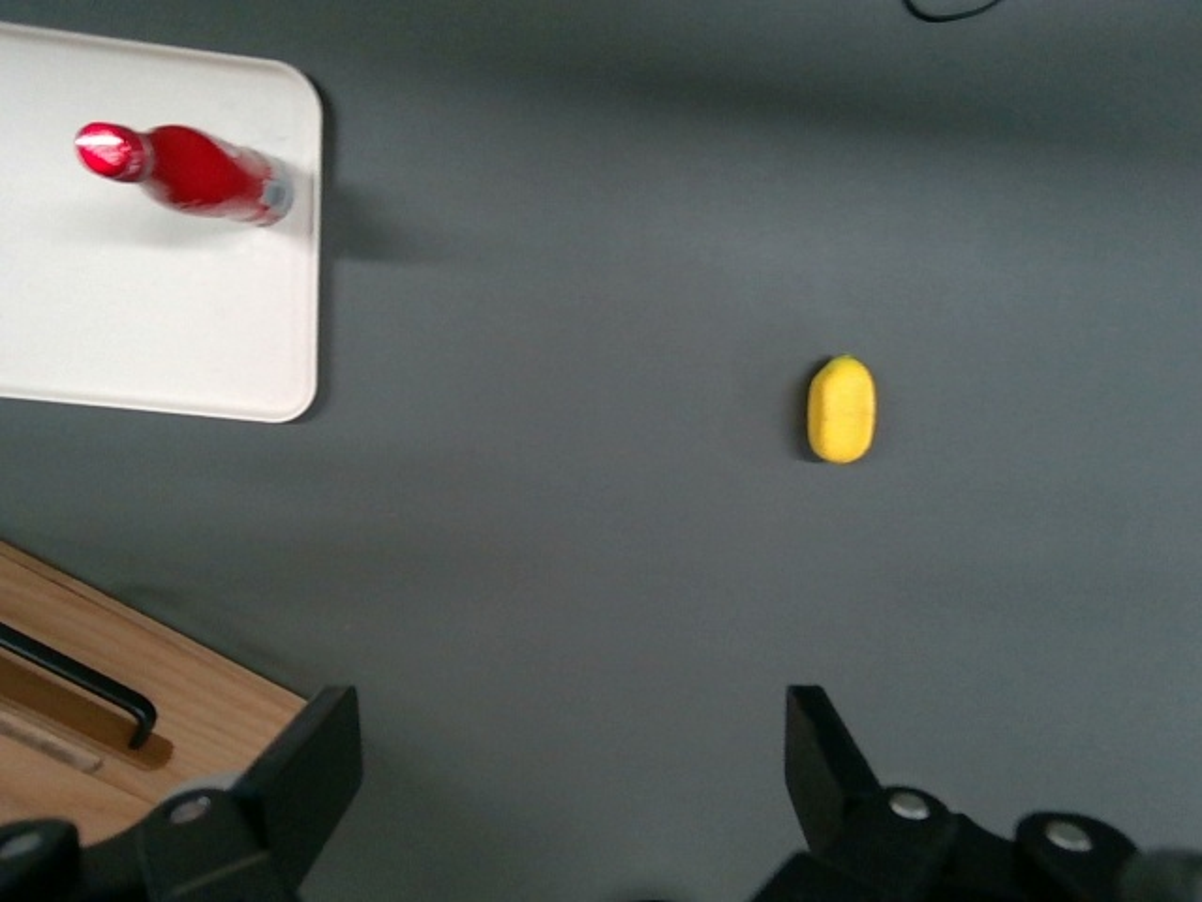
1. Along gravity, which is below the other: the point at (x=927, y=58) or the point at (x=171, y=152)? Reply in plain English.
The point at (x=927, y=58) is lower.
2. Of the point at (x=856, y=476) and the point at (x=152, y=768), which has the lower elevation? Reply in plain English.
The point at (x=856, y=476) is lower.
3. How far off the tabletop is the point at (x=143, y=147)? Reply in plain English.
Its height is 166 mm.
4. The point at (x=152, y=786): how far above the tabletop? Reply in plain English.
Its height is 148 mm.
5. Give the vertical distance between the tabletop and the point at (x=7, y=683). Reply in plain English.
It's 134 mm up.
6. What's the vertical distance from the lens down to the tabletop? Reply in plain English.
It's 591 mm up.
